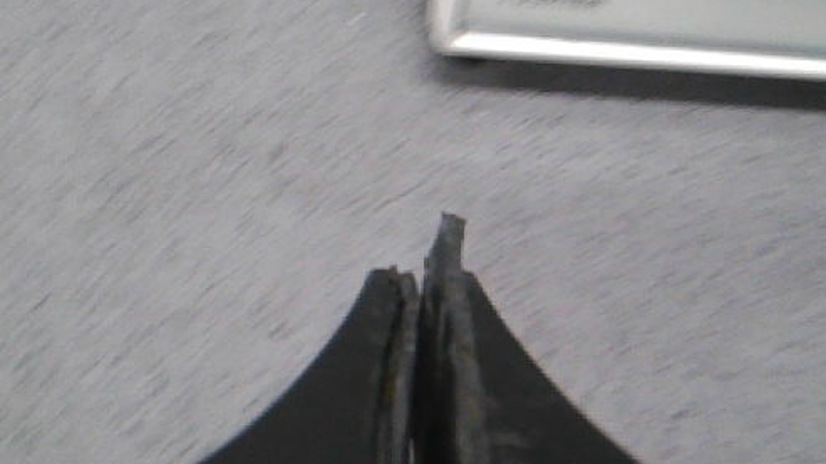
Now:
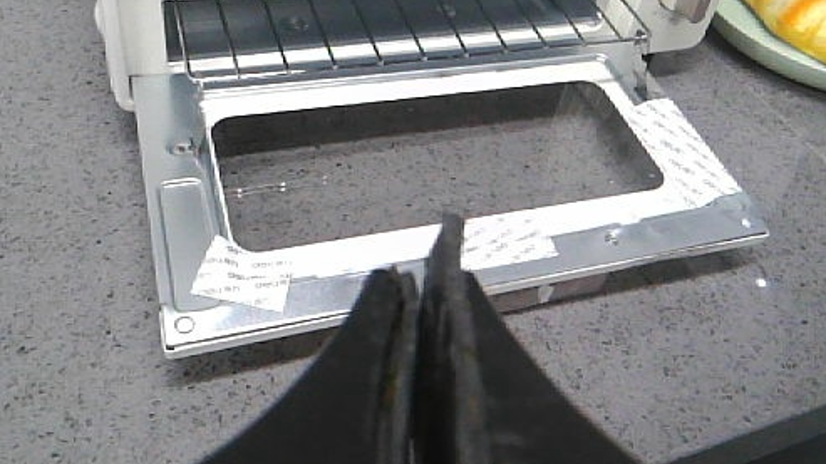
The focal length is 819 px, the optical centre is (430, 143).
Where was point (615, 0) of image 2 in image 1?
out of view
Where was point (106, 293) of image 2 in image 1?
hidden
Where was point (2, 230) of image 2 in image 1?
[277, 166]
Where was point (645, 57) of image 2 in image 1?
out of view
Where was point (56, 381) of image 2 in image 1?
hidden
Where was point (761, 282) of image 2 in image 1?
out of view
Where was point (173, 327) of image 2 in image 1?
hidden
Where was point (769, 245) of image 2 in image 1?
out of view
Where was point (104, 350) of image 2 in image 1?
hidden
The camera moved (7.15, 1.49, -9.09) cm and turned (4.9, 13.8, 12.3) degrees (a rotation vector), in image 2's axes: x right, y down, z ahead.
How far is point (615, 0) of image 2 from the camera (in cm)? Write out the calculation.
Same point in image 1: out of view, so can't triangulate
Estimated depth ≈ 49.4 cm
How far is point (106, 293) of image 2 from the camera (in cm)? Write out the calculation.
Same point in image 1: hidden, so can't triangulate
Estimated depth ≈ 36.6 cm
